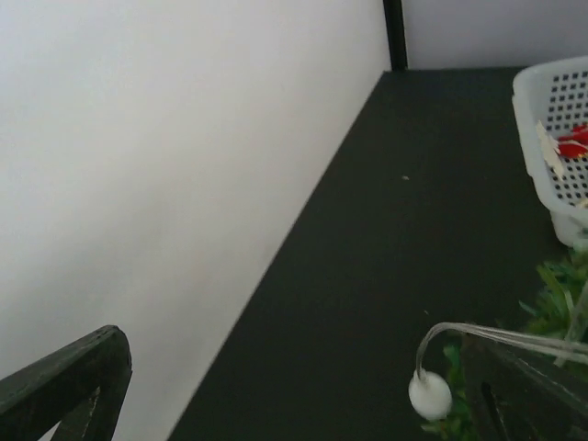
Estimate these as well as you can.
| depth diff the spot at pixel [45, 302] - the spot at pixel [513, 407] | 21.3 cm |
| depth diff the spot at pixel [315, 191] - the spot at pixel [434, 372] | 23.0 cm |
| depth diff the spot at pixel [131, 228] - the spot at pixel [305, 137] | -22.5 cm |
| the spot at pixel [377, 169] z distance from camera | 59.5 cm |
